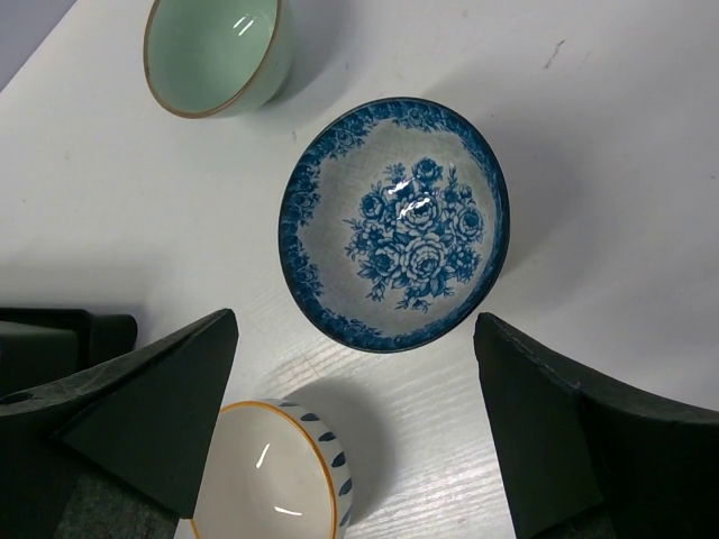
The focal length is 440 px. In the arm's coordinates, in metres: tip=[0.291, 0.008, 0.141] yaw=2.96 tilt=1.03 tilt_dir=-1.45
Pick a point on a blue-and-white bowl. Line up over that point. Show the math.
Blue-and-white bowl: at (396, 210)
Going straight down, the gripper lands at: (424, 316)
Offset right in the image ≈ -0.026 m
Offset up in the image ≈ 0.059 m
Image right, in the arm's axes = (cos(yaw), sin(yaw)) = (cos(2.96), sin(2.96)) = (-0.984, 0.181)
Image up, in the arm's axes = (-sin(yaw), cos(yaw)) = (-0.181, -0.984)
Move = offset right × image right + offset up × image up = -0.026 × (-0.984, 0.181) + 0.059 × (-0.181, -0.984) = (0.015, -0.063) m
New position = tip + move = (0.291, 0.008) + (0.015, -0.063) = (0.306, -0.055) m
Distance to move = √(0.015² + (-0.063)²) = 0.065 m
Lined up before moving (within 0.02 m)? 0.065 ≥ 0.02, so no
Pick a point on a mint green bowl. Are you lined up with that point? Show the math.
Mint green bowl: at (218, 56)
Going straight down, the gripper lands at: (424, 316)
Offset right in the image ≈ -0.171 m
Offset up in the image ≈ 0.190 m
Image right, in the arm's axes = (cos(yaw), sin(yaw)) = (cos(2.96), sin(2.96)) = (-0.984, 0.181)
Image up, in the arm's axes = (-sin(yaw), cos(yaw)) = (-0.181, -0.984)
Move = offset right × image right + offset up × image up = -0.171 × (-0.984, 0.181) + 0.190 × (-0.181, -0.984) = (0.134, -0.218) m
New position = tip + move = (0.291, 0.008) + (0.134, -0.218) = (0.425, -0.210) m
Distance to move = √(0.134² + (-0.218)²) = 0.256 m
Lined up (within 0.02 m)? 0.256 ≥ 0.02, so no
